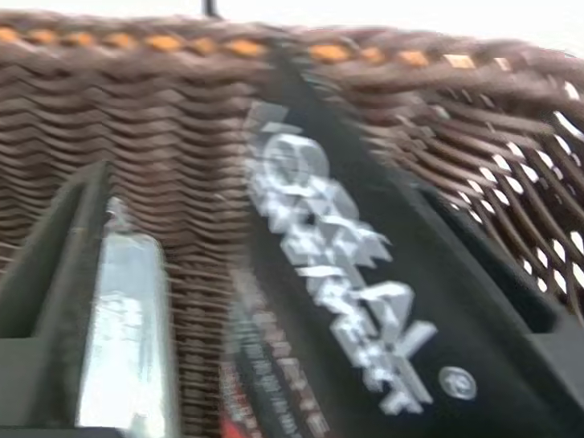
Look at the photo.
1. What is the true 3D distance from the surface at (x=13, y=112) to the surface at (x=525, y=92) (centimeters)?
~14cm.
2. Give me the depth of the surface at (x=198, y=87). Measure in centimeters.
~13cm.
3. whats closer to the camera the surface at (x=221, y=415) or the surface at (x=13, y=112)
The surface at (x=13, y=112).
